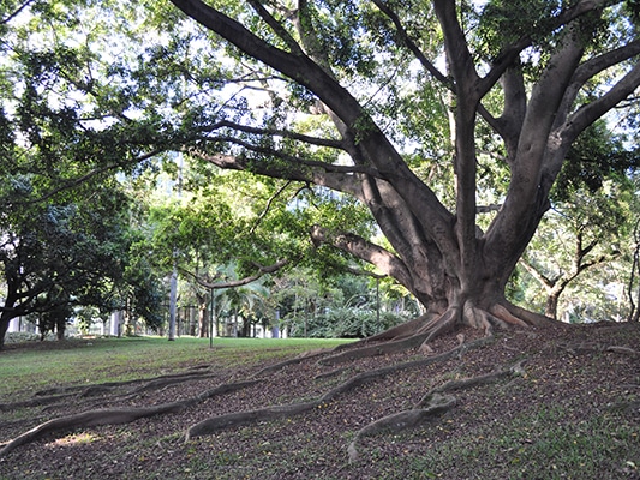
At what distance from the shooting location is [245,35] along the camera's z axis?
307 inches

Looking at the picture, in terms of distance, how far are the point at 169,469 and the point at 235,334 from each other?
37.8 meters

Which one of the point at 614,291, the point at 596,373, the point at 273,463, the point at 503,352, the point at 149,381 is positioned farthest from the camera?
the point at 614,291

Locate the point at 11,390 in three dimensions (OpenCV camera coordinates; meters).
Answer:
(-5.67, 2.77, 9.78)

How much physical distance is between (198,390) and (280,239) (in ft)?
23.3

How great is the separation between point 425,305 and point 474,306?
1.32 m

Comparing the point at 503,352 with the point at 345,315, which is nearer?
the point at 503,352

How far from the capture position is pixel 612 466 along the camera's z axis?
3.80 metres

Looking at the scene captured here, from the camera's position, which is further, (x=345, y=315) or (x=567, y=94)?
(x=345, y=315)

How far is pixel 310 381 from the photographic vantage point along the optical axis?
311 inches

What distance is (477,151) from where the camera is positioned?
44.6 ft

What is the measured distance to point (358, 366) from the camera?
331 inches

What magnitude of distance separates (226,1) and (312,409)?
9491 mm

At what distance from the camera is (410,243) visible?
1108 cm

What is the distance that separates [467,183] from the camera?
8562mm

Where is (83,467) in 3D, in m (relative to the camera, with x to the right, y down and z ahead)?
(-2.29, 2.21, 5.18)

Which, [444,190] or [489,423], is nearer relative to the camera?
[489,423]

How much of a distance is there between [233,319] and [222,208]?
3290cm

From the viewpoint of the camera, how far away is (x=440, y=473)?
4139 millimetres

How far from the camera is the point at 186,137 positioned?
8.06m

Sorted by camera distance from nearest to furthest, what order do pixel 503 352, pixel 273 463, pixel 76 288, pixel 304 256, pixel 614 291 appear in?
pixel 273 463
pixel 503 352
pixel 304 256
pixel 76 288
pixel 614 291

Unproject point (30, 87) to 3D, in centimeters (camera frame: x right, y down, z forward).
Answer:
(-443, -234, 816)

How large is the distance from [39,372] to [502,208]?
10786 millimetres
